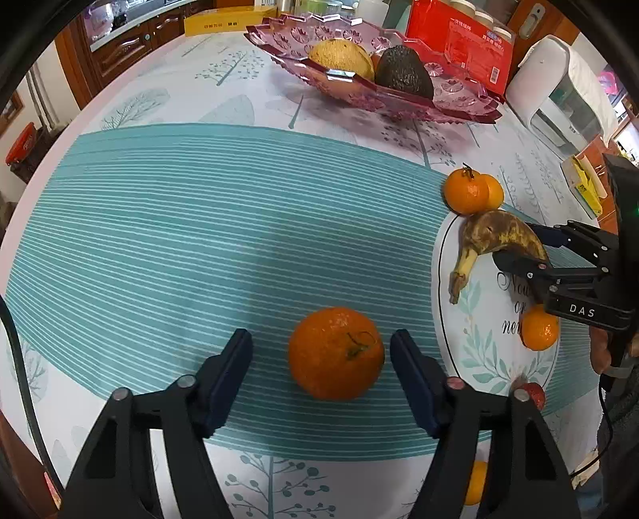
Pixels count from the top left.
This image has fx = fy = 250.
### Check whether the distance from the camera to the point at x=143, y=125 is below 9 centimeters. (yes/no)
No

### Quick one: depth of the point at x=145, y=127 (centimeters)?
Around 17 centimeters

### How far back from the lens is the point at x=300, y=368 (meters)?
Around 0.10 meters

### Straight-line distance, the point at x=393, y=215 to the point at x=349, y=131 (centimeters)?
Around 9 centimeters

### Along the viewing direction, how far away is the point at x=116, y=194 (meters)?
Around 0.14 meters

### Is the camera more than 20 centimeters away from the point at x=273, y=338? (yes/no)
No

